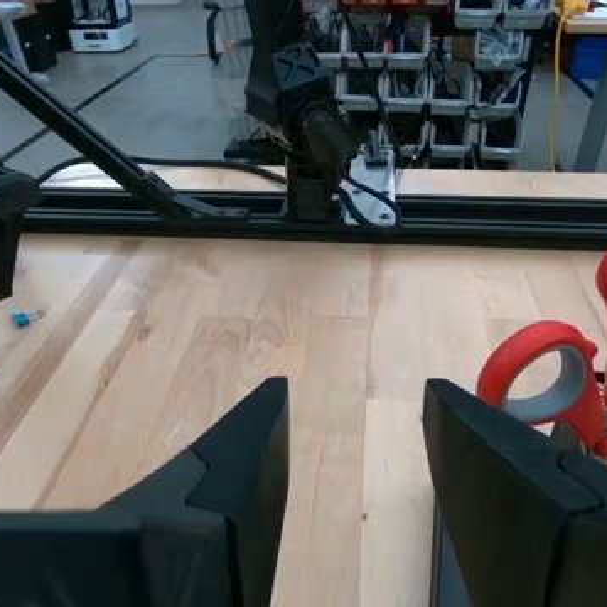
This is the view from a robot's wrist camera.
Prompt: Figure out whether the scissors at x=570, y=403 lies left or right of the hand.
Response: Right.

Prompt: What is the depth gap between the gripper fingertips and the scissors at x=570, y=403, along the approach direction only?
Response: ~2.7 inches.

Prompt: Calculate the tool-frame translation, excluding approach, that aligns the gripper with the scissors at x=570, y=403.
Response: Right 3.3 inches, then down 1.7 inches.

